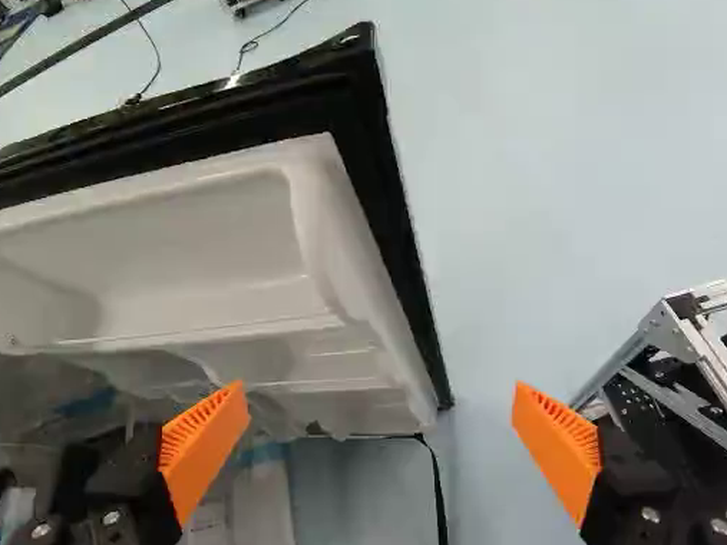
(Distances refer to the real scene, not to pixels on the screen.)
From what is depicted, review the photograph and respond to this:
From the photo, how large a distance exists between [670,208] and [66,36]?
205.51 inches

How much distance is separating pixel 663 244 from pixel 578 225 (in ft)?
0.718

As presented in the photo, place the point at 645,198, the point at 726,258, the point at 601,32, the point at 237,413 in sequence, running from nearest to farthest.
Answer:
the point at 237,413 < the point at 726,258 < the point at 645,198 < the point at 601,32

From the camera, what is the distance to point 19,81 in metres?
3.415

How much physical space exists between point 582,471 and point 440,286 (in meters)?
0.929

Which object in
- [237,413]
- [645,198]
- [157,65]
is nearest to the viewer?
[237,413]

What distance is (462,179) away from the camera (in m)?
1.238

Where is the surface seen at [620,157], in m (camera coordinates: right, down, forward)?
(0.834, -0.374, 1.105)

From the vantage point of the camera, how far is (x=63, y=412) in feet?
1.967

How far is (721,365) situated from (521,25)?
192.8cm

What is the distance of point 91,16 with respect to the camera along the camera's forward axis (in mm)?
3937

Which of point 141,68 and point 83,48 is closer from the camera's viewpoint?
point 141,68

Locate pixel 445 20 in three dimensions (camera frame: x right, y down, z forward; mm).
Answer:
(429, -1296, 1901)

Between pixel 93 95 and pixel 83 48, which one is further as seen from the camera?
pixel 83 48

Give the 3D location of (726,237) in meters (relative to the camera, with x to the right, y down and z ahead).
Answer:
(0.977, -0.098, 0.864)

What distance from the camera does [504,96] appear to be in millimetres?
1432

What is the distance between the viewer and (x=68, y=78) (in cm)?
303.2

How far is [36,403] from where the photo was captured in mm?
570

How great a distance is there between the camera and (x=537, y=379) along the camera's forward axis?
800 mm

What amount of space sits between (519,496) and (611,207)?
2.843 ft

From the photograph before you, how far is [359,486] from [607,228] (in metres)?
0.987

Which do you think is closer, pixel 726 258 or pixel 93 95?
pixel 726 258

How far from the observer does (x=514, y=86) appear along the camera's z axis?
1.450 metres
